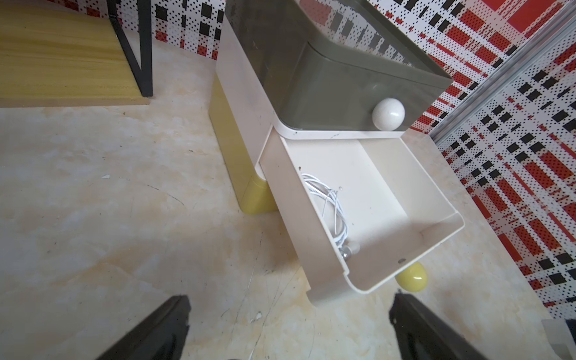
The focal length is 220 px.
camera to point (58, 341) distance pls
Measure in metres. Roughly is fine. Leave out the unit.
0.17

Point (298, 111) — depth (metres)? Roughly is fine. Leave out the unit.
0.18

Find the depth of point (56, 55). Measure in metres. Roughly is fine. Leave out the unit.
0.30

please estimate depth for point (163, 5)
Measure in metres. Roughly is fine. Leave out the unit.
0.43

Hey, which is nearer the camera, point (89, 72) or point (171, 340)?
point (171, 340)

